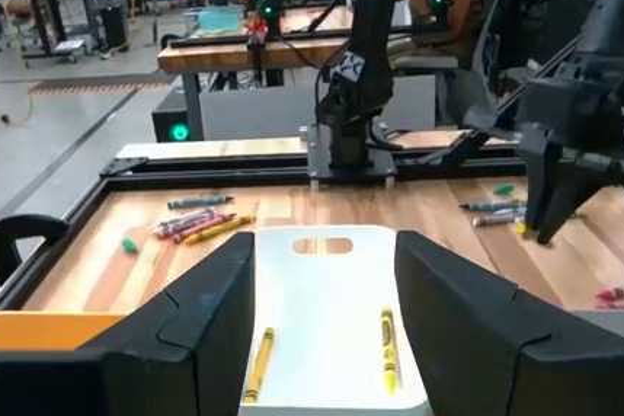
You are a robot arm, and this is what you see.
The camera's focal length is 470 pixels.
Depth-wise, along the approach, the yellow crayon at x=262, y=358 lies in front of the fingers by 0.23 meters.
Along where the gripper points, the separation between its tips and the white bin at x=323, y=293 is 0.30 meters.
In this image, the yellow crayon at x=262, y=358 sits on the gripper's left.
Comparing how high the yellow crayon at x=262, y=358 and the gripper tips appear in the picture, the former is lower.
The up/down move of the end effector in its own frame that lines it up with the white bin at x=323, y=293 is 0.21 meters down.
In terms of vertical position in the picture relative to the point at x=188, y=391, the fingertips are further up.
